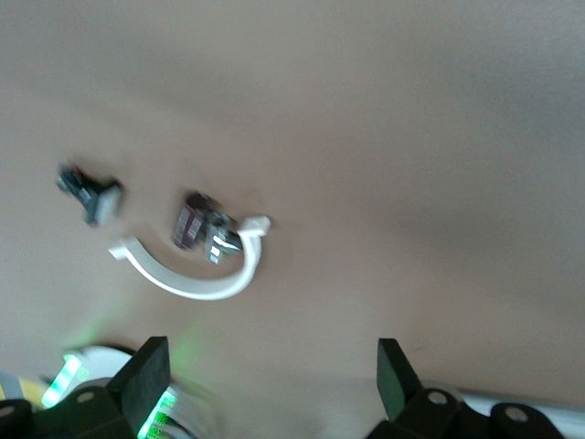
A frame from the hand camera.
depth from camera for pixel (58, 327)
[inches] 22.6 in
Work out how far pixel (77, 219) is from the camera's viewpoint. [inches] 16.8 in
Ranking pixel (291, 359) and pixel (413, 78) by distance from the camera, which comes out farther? pixel (291, 359)
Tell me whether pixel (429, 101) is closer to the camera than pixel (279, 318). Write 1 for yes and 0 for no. 1
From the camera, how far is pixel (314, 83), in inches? 11.6 in
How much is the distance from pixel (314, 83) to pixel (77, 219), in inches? 13.0 in
